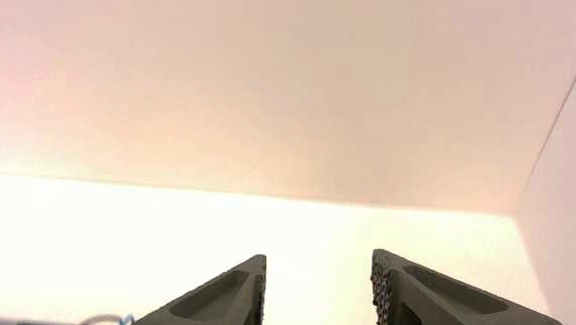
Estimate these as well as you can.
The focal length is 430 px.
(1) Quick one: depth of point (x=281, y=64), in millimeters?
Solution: 495 millimeters.
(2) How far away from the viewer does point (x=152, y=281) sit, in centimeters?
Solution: 50.6 centimeters.
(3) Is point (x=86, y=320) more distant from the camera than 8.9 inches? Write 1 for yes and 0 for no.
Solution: 1
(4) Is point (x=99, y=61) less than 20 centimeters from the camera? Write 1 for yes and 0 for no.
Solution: 0
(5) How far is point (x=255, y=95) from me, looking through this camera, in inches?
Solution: 20.6 inches.
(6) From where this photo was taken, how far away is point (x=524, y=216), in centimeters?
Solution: 55.7 centimeters.
